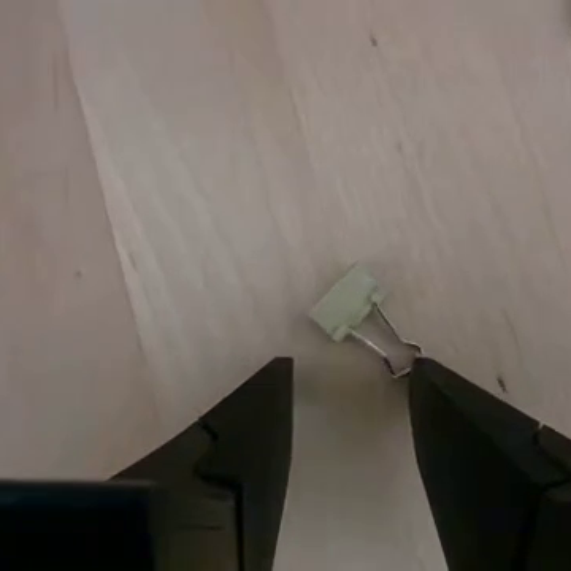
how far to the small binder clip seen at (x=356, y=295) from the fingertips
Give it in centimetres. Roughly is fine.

2

